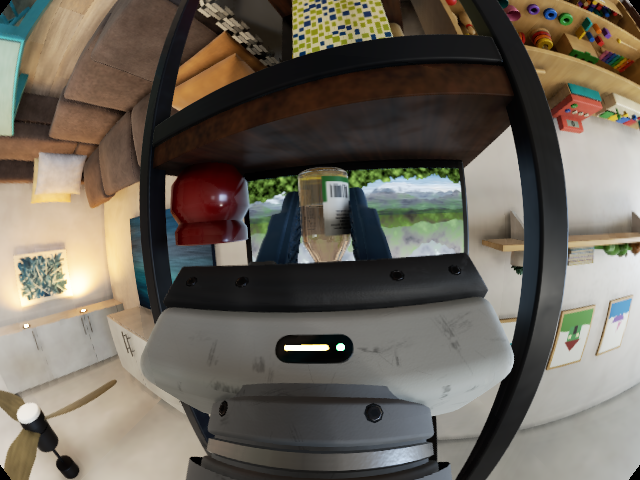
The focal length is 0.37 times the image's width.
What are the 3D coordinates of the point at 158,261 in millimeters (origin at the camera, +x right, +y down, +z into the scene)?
(-126, 17, 154)

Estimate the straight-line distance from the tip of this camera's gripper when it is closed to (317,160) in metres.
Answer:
0.050

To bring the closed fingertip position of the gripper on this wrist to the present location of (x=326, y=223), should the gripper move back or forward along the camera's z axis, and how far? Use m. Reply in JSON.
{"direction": "back", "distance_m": 0.027}

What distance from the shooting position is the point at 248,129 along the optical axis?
11.4cm

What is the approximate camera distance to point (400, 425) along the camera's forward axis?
3.4cm

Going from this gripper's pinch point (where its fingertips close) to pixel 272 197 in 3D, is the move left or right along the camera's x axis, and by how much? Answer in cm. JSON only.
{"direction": "left", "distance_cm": 4.6}

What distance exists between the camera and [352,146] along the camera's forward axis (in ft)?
0.515

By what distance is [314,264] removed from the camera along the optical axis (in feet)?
0.258

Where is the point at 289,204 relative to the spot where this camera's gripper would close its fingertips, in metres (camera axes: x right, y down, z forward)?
(-0.022, 0.005, -0.021)

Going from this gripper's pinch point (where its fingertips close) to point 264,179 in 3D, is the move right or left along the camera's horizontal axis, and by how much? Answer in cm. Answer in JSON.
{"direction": "left", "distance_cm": 5.5}

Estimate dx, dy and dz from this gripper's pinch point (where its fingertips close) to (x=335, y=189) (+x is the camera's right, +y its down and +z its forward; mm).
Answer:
(6, -3, -27)

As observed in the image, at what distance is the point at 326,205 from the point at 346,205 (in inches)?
0.54

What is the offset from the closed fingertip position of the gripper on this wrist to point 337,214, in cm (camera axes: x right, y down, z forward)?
(0.7, 1.2, -2.6)

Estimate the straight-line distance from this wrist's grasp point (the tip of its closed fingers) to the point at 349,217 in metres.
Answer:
0.027

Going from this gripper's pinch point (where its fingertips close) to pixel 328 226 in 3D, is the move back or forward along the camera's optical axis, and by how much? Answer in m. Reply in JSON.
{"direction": "back", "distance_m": 0.027}

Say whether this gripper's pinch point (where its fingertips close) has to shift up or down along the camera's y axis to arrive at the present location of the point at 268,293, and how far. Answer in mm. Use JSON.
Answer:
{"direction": "down", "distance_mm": 43}

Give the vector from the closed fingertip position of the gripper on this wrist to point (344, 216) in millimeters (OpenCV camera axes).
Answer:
(11, 12, -23)

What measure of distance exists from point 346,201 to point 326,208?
15mm

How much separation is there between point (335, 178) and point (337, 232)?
0.104 ft

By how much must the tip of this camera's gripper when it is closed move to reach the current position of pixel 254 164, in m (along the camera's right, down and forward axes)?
(-0.058, -0.037, 0.024)
